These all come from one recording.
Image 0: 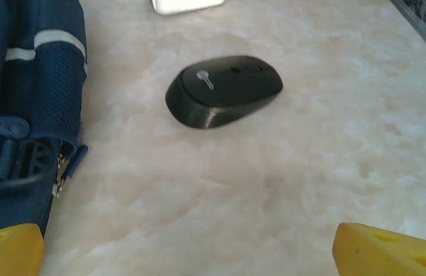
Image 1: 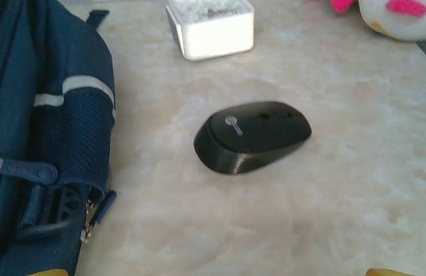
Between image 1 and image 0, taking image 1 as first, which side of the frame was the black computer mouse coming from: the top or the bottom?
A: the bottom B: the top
A
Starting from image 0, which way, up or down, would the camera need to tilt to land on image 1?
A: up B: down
A
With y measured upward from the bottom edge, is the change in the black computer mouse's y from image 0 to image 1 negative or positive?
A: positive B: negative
B
